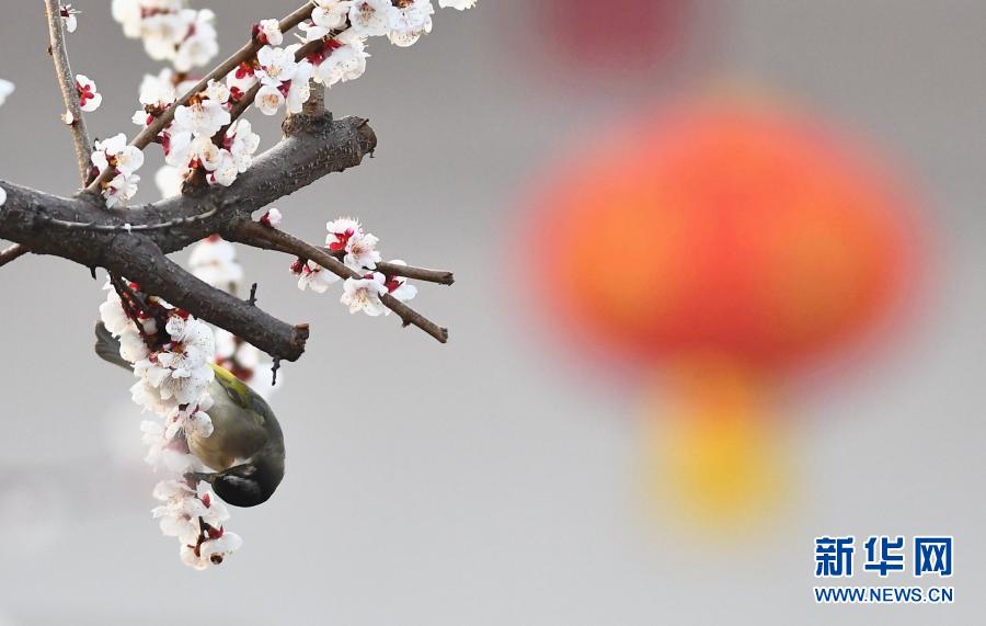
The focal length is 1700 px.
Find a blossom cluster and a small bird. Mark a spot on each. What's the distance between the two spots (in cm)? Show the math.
Blossom cluster: at (179, 411), depth ≈ 110.1 cm
Small bird: at (231, 435), depth ≈ 111.8 cm
Gap in the image plane ≈ 3.6 cm
Depth gap = 111.8 - 110.1 = 1.7 cm
Distance = √(gap in the image plane² + depth gap²) = √(3.6² + 1.7²) = 4.0 cm
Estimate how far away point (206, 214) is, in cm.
108.1
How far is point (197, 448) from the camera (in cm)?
112.5
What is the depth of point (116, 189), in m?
1.042
